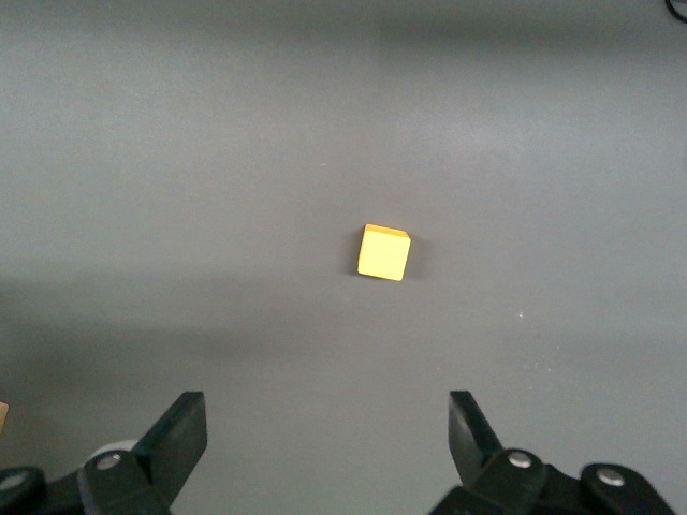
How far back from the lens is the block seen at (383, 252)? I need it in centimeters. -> Maybe 46.1 centimeters.
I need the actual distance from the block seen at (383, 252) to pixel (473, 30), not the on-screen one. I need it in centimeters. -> Close to 26.6 centimeters.
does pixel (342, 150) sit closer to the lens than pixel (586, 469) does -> No
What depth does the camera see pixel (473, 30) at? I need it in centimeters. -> Roughly 45.7 centimeters from the viewpoint.
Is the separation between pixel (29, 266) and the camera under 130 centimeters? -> Yes
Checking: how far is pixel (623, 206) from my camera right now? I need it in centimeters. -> I'd say 49.3 centimeters.
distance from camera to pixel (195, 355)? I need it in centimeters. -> 54.8 centimeters.
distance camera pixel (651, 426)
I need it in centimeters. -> I'd say 55.4 centimeters.
